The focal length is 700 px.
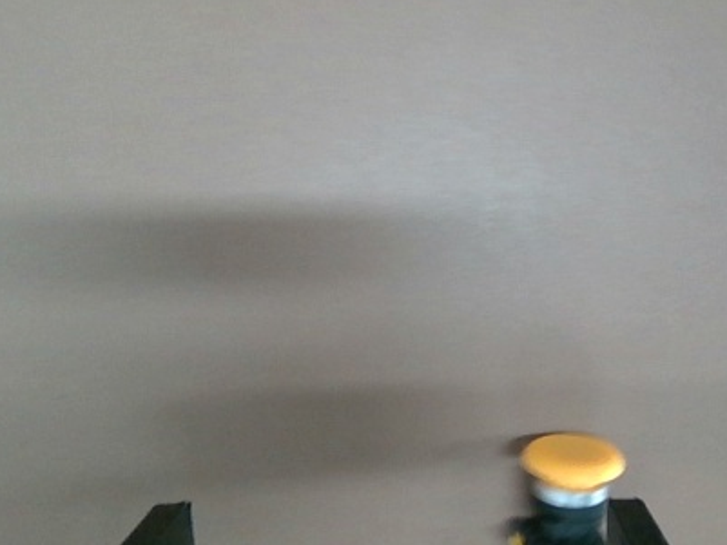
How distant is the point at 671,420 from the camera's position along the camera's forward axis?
290 mm

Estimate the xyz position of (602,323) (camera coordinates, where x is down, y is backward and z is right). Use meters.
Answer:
(0.021, -0.285, 0.100)

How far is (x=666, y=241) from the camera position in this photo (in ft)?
0.92

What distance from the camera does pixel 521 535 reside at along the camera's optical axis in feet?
0.94

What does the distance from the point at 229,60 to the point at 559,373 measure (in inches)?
7.19

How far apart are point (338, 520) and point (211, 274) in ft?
0.37

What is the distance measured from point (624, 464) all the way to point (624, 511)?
0.17 m

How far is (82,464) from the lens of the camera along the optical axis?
293 millimetres

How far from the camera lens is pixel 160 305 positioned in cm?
28.6

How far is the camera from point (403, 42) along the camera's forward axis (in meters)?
0.27

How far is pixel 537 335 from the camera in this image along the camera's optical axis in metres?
0.29

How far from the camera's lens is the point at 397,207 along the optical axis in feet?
0.92

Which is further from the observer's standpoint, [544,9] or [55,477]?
[55,477]

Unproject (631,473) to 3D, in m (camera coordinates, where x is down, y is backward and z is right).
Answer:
(0.087, -0.293, 0.116)

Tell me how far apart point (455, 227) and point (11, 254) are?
0.563 feet

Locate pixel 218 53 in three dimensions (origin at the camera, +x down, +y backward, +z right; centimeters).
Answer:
(-8.4, -27.5, -5.5)

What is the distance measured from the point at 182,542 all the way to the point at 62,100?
0.19 metres

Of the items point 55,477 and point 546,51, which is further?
point 55,477

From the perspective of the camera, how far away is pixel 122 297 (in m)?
0.29
